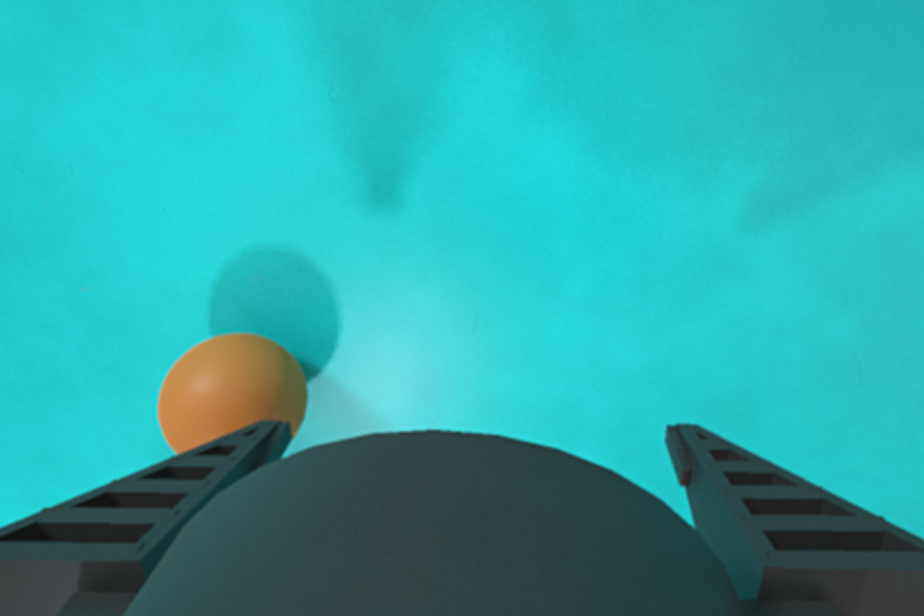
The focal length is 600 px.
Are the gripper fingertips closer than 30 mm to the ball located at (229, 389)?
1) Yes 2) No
2

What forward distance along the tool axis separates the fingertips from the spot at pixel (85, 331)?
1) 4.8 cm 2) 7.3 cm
1

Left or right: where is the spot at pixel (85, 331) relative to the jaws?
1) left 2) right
1

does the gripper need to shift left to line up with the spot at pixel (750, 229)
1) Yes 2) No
2

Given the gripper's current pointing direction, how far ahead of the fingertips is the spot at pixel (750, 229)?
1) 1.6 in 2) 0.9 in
1

